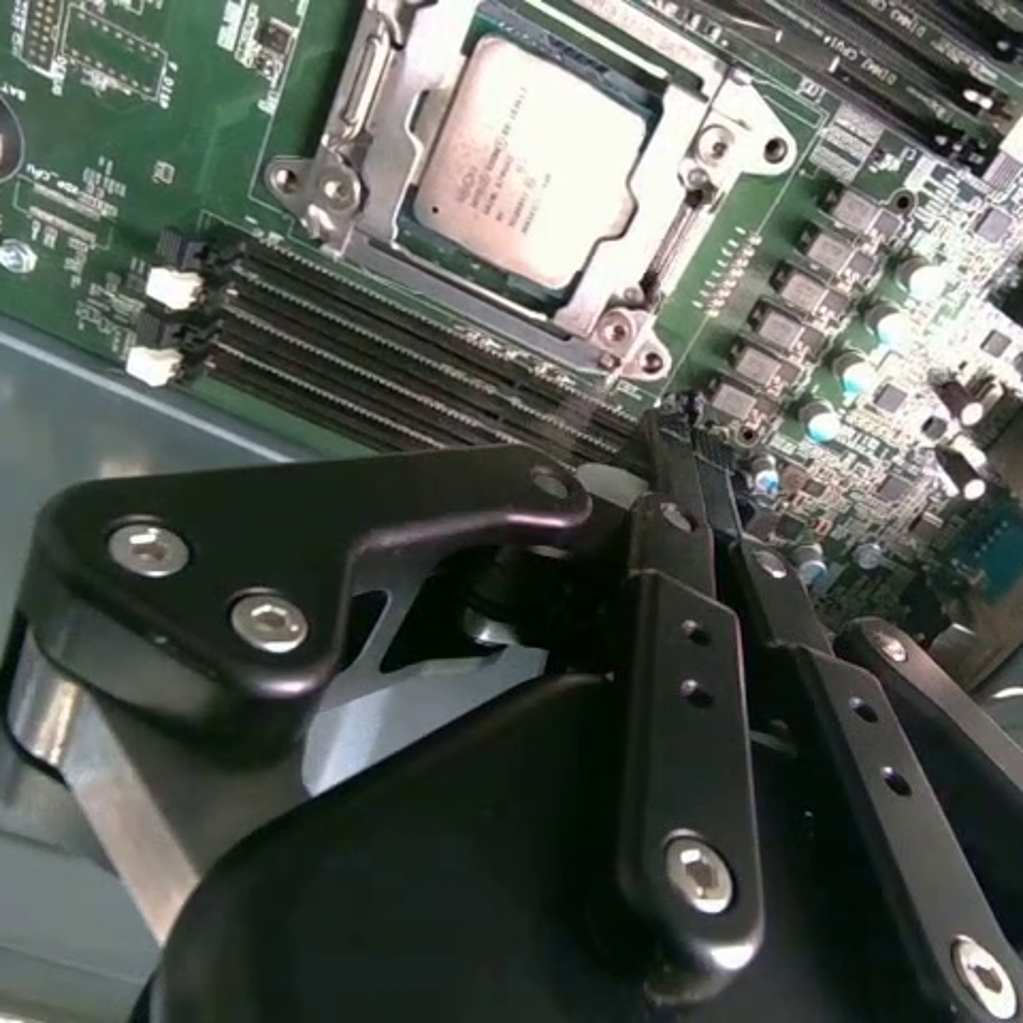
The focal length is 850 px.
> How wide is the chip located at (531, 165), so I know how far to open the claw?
4.4 cm
